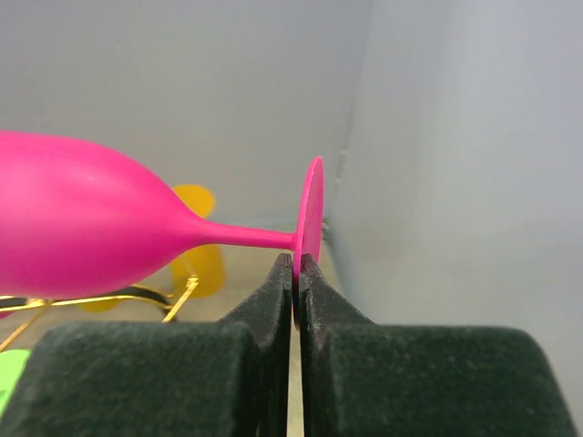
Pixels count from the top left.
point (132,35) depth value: 514 millimeters
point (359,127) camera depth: 659 millimeters
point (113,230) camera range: 146 millimeters
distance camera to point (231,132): 666 millimeters
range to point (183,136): 650 millimeters
